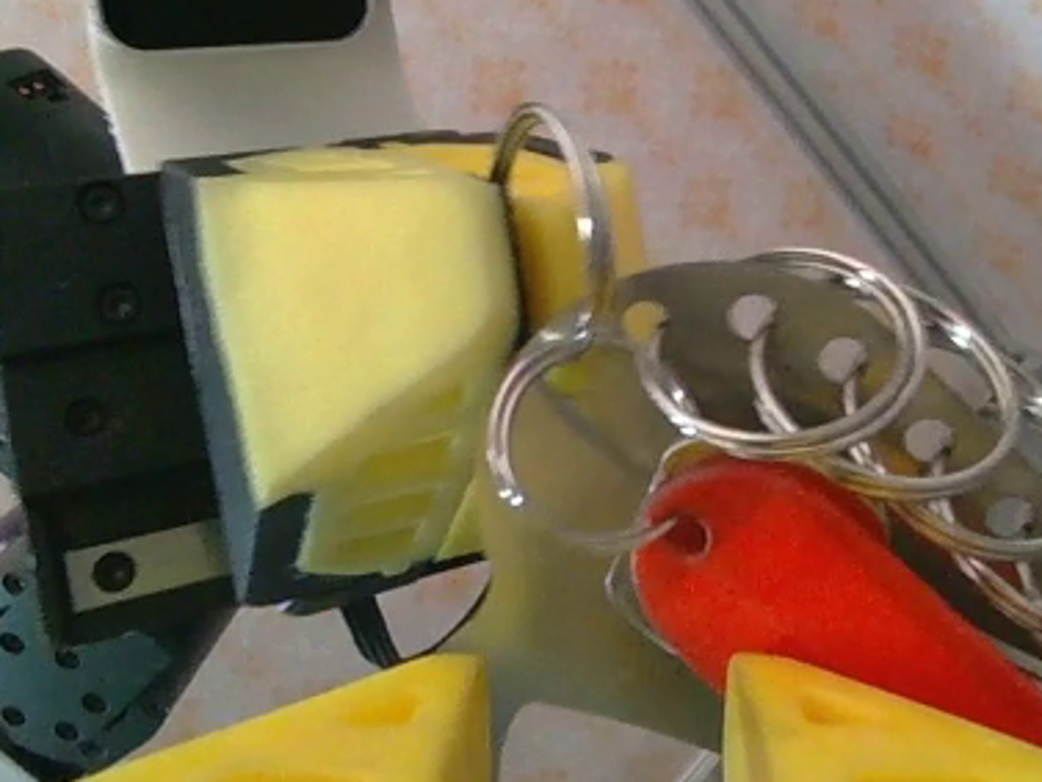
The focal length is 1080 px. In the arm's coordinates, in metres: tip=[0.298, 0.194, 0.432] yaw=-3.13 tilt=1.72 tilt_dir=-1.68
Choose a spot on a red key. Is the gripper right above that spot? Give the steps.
Red key: at (819, 601)
Spot straight below the gripper: (636, 729)
Offset right in the image: about 0.021 m
Offset up in the image: about -0.005 m (as if seen from straight overhead; perspective puts the point's pixel above the landing spot)
Image right, in the arm's axes = (cos(yaw), sin(yaw)) = (cos(-3.13), sin(-3.13)) = (-1.000, -0.012)
Image up, in the arm's axes = (-sin(yaw), cos(yaw)) = (0.012, -1.000)
Move = offset right * image right + offset up * image up = 0.021 * (-1.000, -0.012) + (-0.005) * (0.012, -1.000) = (-0.021, 0.005) m
Goal = tip + move = (0.298, 0.194) + (-0.021, 0.005) = (0.277, 0.199) m
Distance to move = sqrt((-0.021)^2 + 0.005^2) = 0.022 m
Lined up (within 0.02 m)? 0.022 >= 0.02, so no
